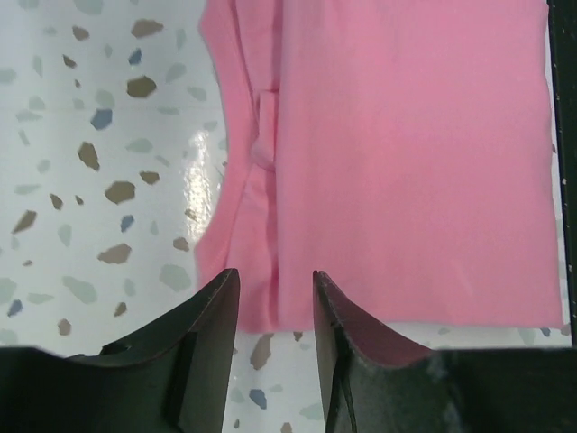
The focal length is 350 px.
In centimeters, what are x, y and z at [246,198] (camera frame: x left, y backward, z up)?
(3.1, -22.9, 1.4)

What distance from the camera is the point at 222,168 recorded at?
23.7cm

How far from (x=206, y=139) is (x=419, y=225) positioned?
0.150m

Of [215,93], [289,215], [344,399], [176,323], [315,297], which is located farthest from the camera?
[215,93]

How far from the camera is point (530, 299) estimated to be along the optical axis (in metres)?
0.218

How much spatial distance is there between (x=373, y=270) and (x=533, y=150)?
5.10 inches

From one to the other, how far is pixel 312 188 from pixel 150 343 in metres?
0.153

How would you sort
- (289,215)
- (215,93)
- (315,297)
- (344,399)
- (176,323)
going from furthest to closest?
(215,93) > (289,215) > (315,297) > (176,323) > (344,399)

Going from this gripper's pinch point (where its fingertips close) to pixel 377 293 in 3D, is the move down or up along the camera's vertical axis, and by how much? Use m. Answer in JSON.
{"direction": "down", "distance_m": 0.022}

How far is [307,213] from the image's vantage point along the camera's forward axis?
0.706ft

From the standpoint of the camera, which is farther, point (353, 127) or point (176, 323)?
point (353, 127)

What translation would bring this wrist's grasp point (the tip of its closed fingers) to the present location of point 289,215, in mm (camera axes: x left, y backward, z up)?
(-5, -66, 27)

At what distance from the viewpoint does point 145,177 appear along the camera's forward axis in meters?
0.230

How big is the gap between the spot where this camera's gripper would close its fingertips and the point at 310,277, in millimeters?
71

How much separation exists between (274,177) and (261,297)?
7.7 cm

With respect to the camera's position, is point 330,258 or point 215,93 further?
point 215,93

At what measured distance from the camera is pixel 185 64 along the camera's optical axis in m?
0.237

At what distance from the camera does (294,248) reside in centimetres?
21.6

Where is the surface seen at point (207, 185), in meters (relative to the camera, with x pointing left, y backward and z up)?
(0.058, -0.235, 0.023)

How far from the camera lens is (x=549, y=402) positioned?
31 millimetres

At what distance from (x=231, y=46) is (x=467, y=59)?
0.519 ft

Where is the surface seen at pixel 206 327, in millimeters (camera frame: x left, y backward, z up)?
(22, -89, -27)

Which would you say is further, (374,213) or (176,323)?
(374,213)

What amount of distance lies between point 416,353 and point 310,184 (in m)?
0.155

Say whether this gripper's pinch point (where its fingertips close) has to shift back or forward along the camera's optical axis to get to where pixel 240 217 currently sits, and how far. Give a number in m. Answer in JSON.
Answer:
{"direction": "forward", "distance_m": 0.080}

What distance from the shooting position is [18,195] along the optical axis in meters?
0.220

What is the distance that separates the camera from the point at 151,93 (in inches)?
9.18
